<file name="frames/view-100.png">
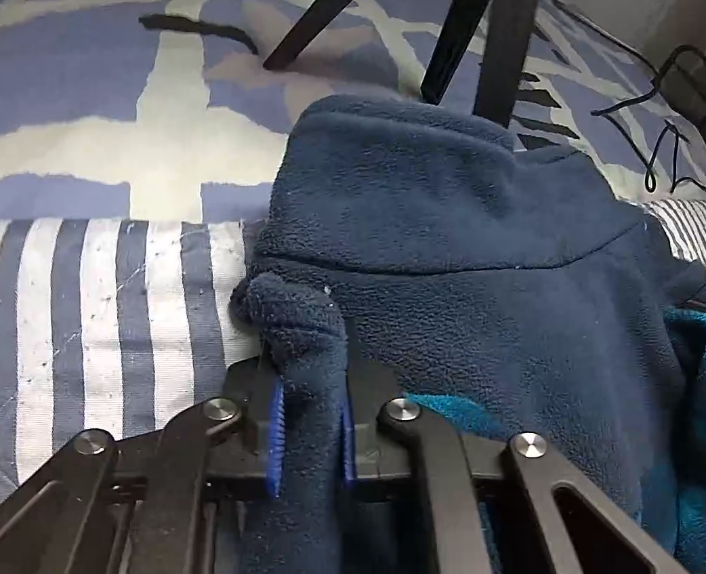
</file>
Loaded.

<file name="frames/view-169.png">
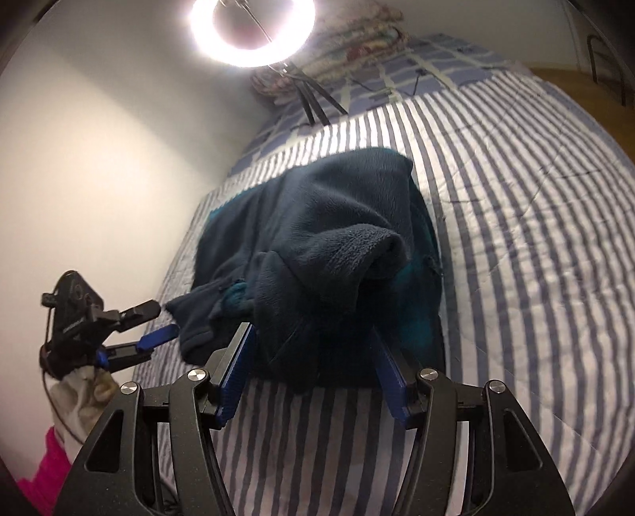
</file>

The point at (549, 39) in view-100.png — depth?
Roughly 0.398 m from the viewpoint.
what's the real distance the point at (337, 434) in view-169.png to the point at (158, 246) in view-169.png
I'd say 0.656 m.
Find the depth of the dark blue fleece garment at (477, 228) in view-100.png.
0.135 m, roughly.
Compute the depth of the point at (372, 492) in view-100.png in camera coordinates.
I'd estimate 0.071 m.
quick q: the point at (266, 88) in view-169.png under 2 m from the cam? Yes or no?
yes
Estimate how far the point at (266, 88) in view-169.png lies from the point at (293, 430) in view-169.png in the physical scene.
About 1.259 m apart.
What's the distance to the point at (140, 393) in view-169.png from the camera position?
Its depth is about 0.062 m.
